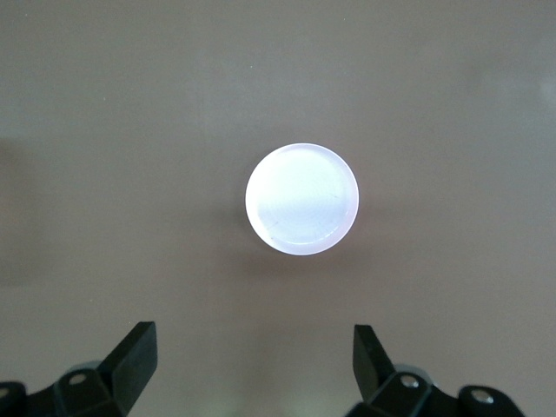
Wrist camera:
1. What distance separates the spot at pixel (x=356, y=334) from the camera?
144mm
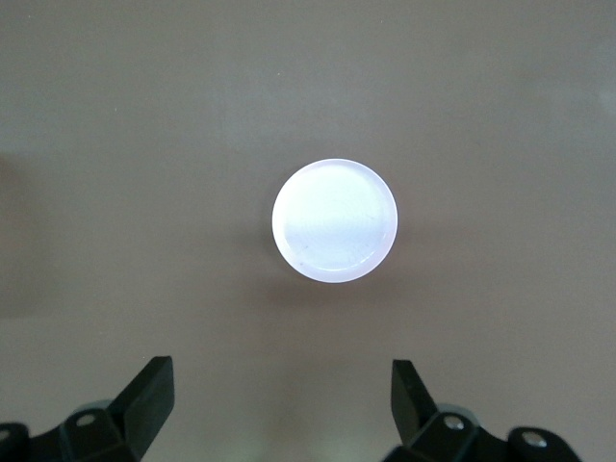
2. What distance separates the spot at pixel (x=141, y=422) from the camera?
122mm
